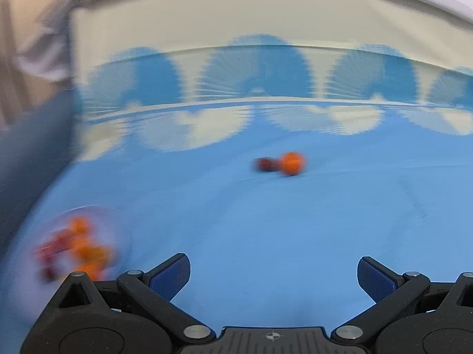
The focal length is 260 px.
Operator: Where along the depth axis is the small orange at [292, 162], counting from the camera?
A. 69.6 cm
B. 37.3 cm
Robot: B
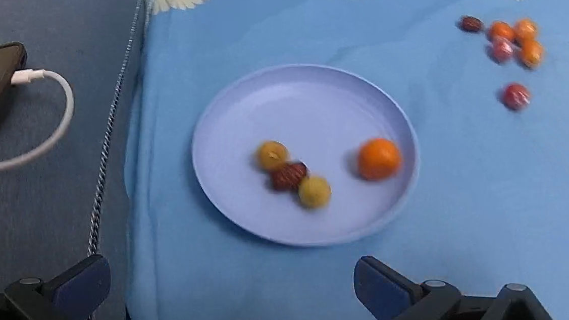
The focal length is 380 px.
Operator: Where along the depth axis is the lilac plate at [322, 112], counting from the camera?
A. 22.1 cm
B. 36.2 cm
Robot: B
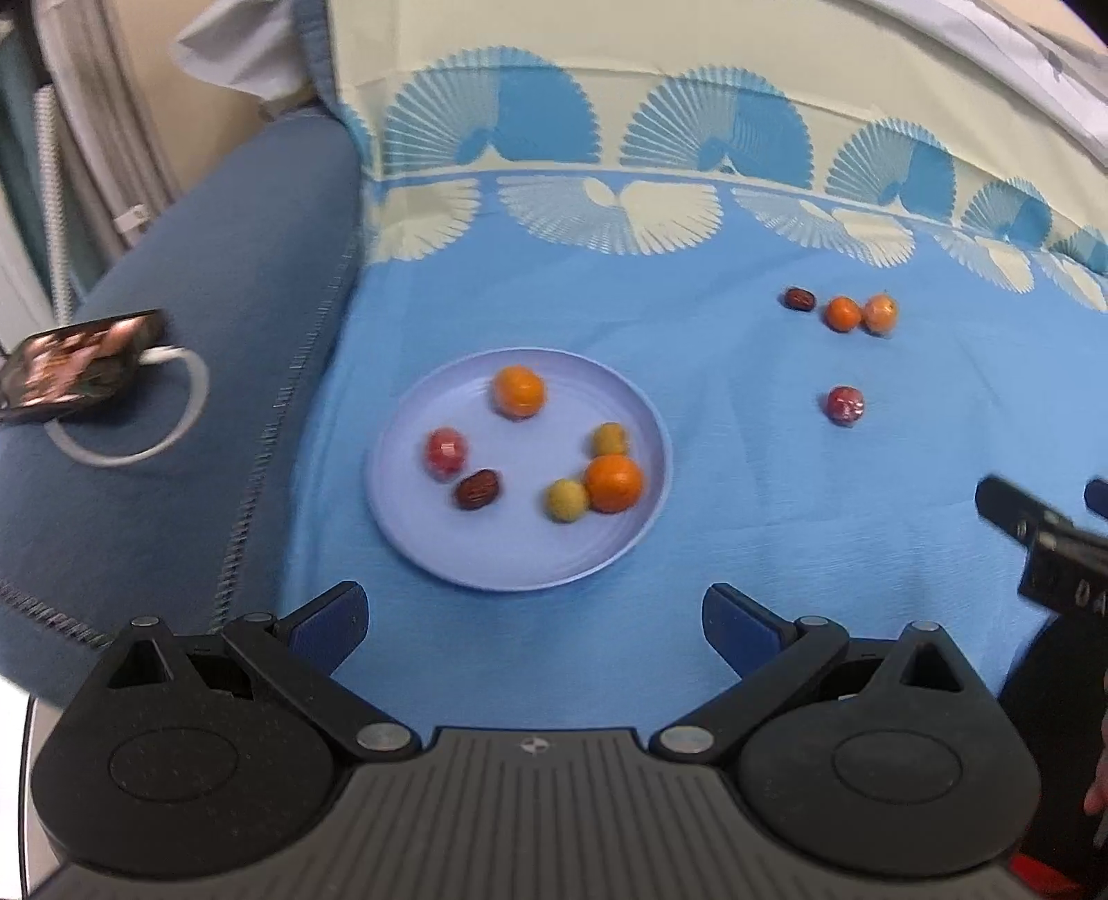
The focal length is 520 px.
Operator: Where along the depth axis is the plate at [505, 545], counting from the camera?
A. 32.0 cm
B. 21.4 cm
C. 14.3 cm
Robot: A
